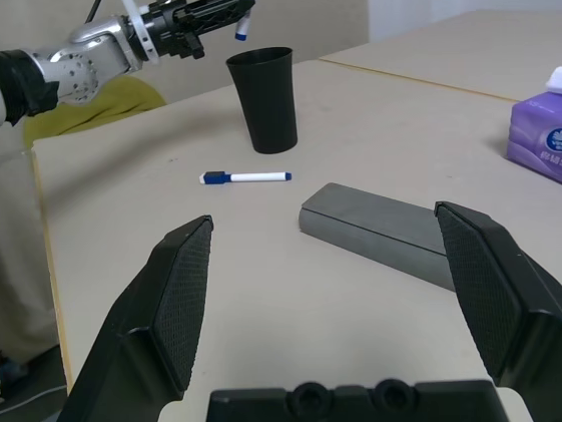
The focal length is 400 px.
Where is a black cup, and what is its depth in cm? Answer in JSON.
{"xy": [260, 72], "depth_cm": 46.1}
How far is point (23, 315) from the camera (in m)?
1.20
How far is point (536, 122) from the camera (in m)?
0.37
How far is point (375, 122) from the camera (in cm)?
55.1
